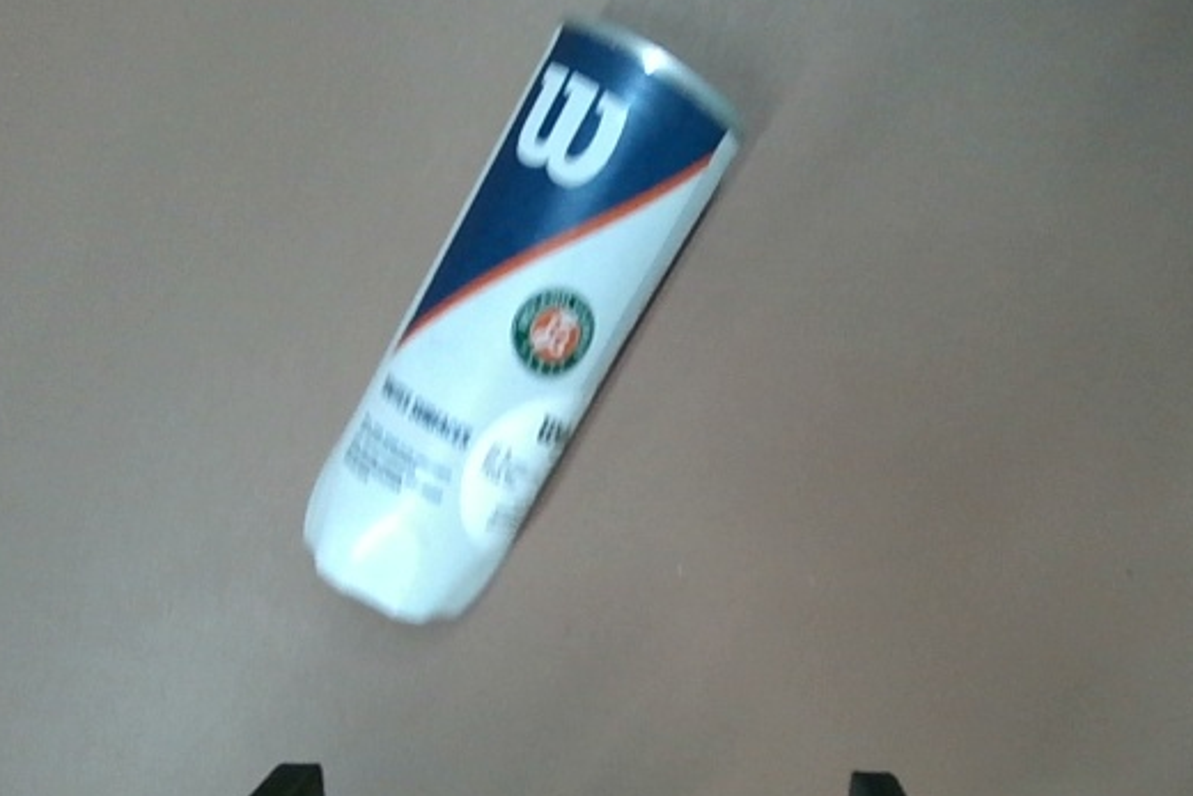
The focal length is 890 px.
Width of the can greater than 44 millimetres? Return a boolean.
true
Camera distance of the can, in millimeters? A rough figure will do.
about 284 millimetres
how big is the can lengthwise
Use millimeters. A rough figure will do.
about 211 millimetres
